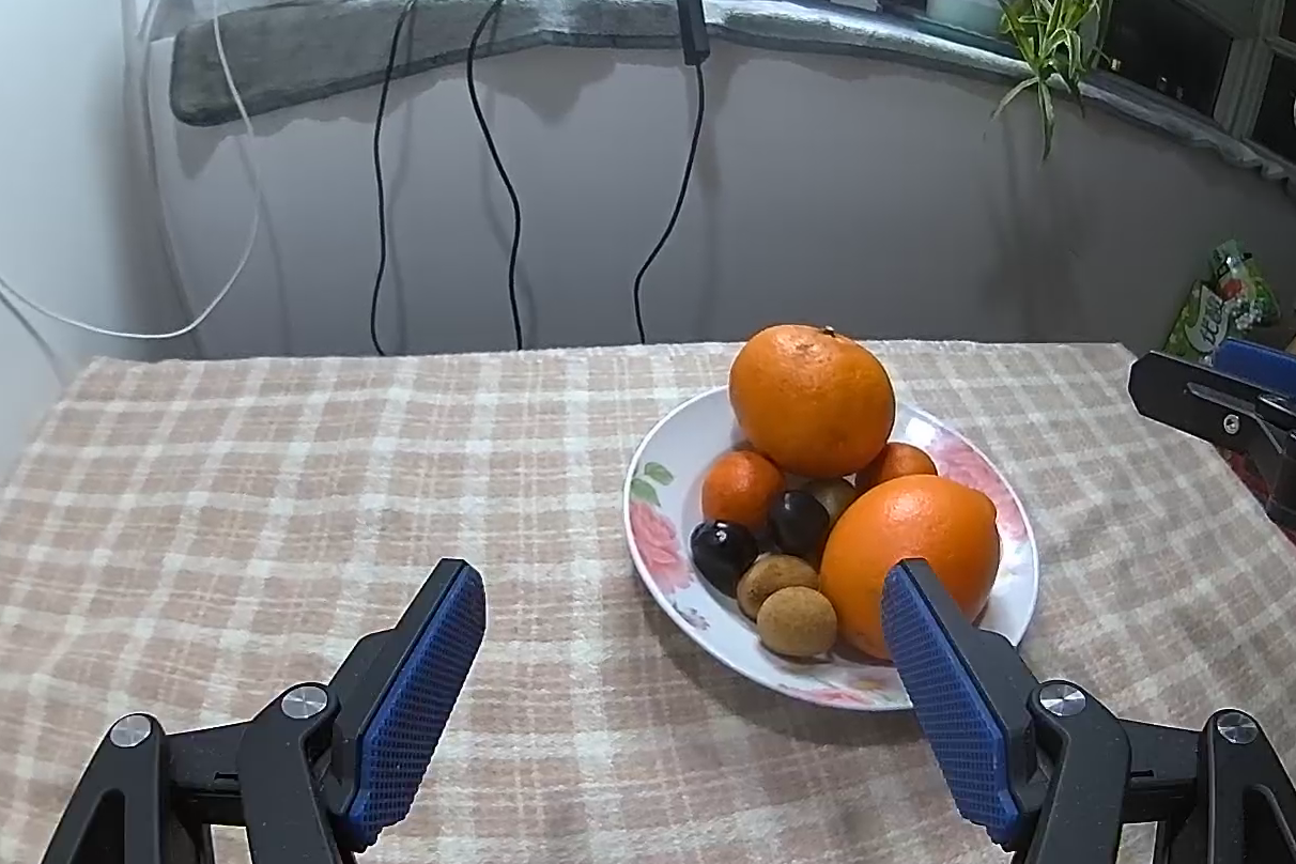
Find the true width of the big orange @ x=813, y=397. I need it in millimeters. 72
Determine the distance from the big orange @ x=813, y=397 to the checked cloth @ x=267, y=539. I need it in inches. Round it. 10
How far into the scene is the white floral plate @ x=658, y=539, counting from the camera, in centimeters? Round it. 25
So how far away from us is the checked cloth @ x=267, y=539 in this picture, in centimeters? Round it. 25
